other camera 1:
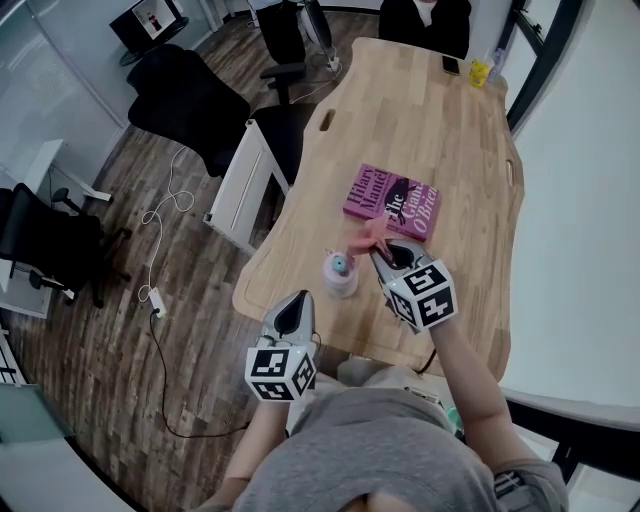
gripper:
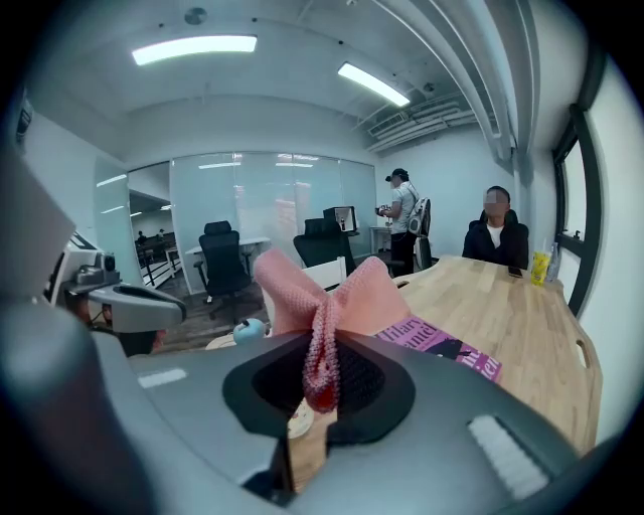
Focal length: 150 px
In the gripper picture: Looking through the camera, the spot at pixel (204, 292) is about 2.2 meters away.
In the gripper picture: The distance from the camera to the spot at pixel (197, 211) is 2.0 meters.
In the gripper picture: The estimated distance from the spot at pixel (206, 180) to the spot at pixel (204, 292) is 1.9 meters.
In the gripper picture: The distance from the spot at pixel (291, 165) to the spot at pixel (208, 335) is 3.0 meters.
